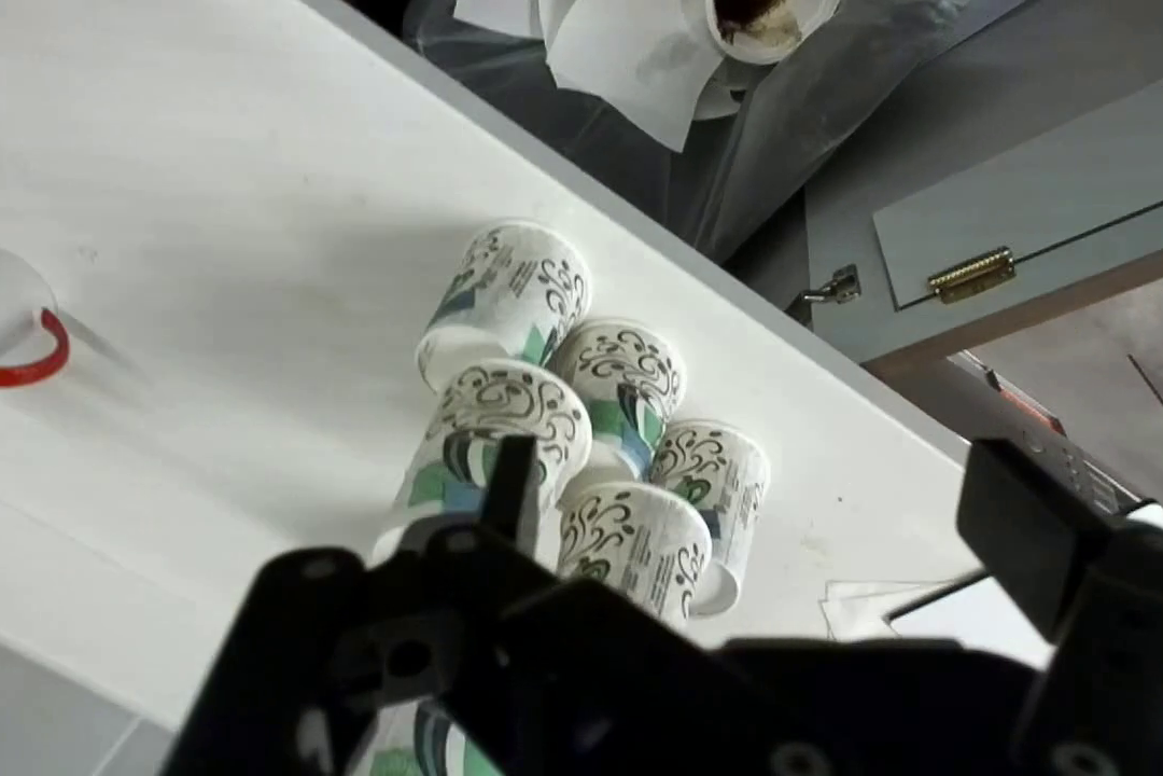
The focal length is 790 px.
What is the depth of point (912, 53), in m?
0.682
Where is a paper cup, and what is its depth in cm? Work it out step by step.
Location: (632, 537)
Edges: (565, 510), (700, 573)
Span in the image = √((700 - 565)² + (573 - 510)²) = 149 px
Real span ≈ 8.2 cm
Distance = focal length · real span / span in the image = 790 · 8.2 / 149 = 43.5 cm
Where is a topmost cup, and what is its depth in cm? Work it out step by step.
Location: (518, 298)
Edges: (448, 288), (557, 344)
Span in the image = √((557 - 448)² + (344 - 288)²) = 123 px
Real span ≈ 6.8 cm
Distance = focal length · real span / span in the image = 790 · 6.8 / 123 = 43.7 cm
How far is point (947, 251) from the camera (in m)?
0.582
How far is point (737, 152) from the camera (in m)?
0.792
